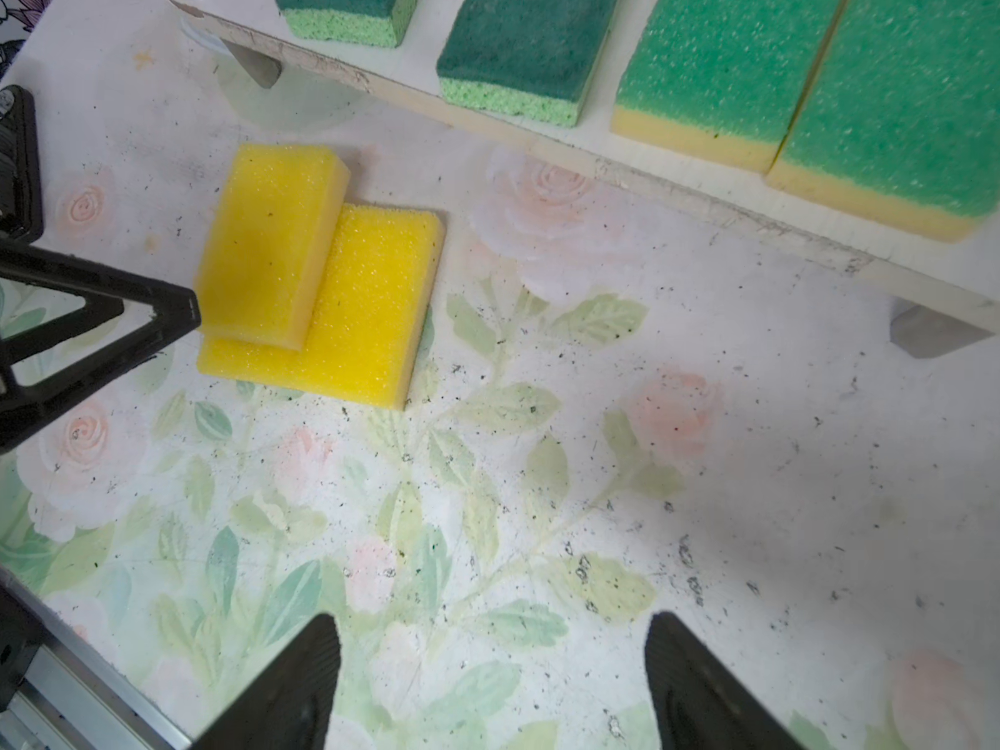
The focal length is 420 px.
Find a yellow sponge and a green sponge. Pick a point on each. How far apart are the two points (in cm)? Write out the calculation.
Yellow sponge: at (285, 189), depth ≈ 25.1 cm
Green sponge: at (523, 48), depth ≈ 18.5 cm
Offset across the image ≈ 14.0 cm
Depth offset = 25.1 − 18.5 = 6.6 cm
Straight-line distance = √(offset across the image² + depth offset²) = √(14.0² + 6.6²) = 15.5 cm
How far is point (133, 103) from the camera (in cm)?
35.4
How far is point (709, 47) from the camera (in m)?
0.169
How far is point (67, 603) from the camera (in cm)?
27.8
